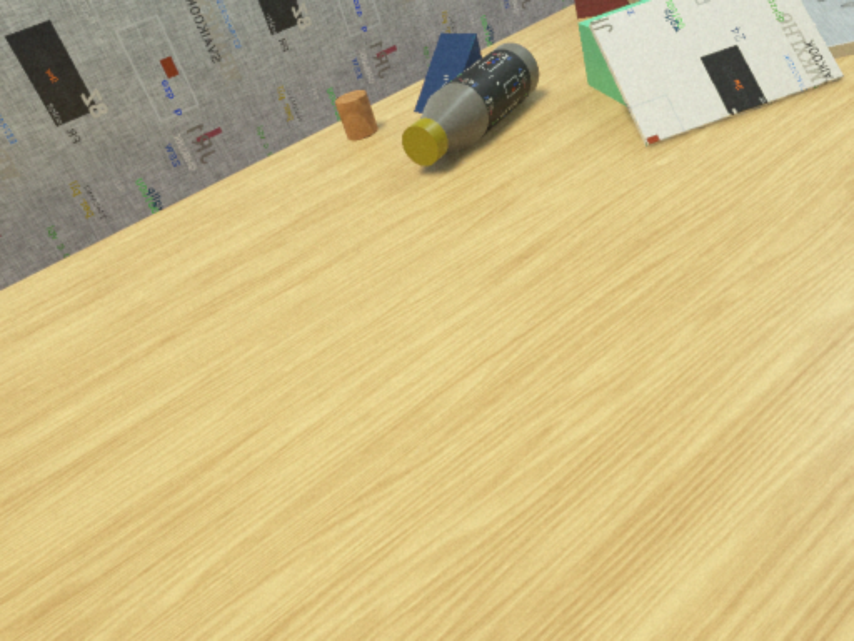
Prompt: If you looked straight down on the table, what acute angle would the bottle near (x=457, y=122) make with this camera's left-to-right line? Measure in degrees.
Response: 56 deg

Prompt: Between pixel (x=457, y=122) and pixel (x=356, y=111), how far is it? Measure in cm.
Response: 14.2 cm

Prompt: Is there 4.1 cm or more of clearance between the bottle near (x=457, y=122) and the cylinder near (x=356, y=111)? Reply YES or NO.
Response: YES

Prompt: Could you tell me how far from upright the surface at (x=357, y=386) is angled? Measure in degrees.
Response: 90 deg

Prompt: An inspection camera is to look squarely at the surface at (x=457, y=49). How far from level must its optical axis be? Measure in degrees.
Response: 43 deg

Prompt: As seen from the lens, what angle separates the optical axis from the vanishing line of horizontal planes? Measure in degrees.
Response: 32 deg

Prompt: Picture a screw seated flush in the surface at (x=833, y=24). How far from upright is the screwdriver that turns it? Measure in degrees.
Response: 0 deg

